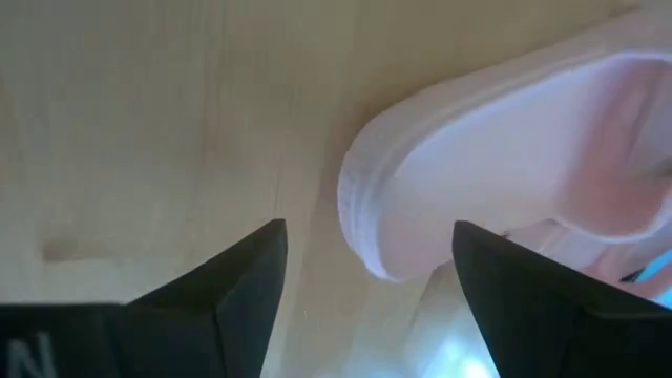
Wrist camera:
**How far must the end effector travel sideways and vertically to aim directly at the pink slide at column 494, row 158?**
0.063 meters right, 0.014 meters up

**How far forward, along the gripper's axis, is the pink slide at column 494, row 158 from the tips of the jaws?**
about 0.057 meters

